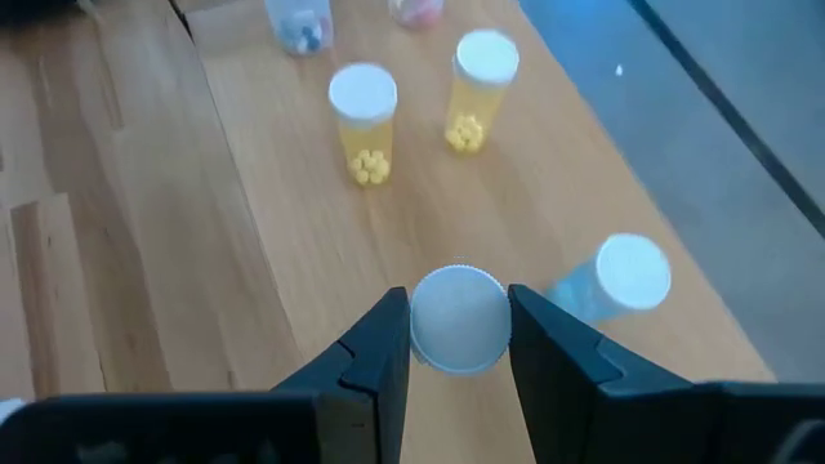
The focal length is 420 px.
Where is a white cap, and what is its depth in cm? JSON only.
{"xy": [459, 303], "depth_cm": 10.0}
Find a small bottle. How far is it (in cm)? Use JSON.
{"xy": [485, 59], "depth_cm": 17.1}
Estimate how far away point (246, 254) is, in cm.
34.3
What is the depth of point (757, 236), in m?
1.287
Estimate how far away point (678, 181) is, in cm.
133.4
